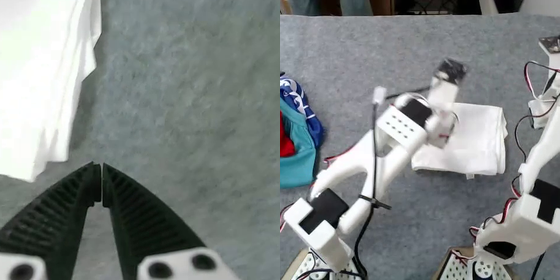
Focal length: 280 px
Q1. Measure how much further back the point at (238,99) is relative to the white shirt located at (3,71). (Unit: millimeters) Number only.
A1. 37

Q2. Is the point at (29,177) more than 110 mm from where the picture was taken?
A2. Yes

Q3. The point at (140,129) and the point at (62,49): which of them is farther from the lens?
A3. point at (140,129)

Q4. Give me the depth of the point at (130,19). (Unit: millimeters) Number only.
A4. 202

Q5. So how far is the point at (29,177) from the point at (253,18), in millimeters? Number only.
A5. 211

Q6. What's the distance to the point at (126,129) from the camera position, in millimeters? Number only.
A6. 232

